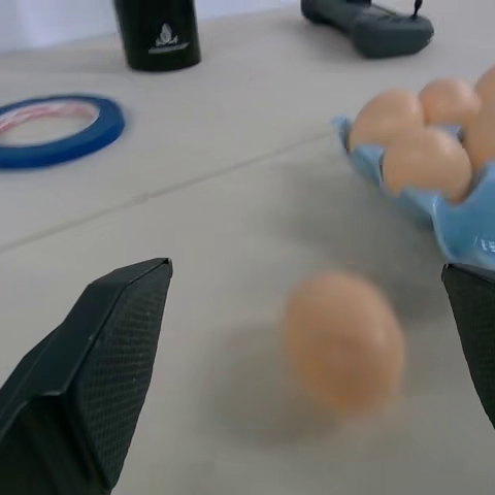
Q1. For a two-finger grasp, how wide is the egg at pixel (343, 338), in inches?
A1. 1.4 in.

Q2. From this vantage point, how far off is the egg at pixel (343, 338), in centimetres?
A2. 11.3 cm.

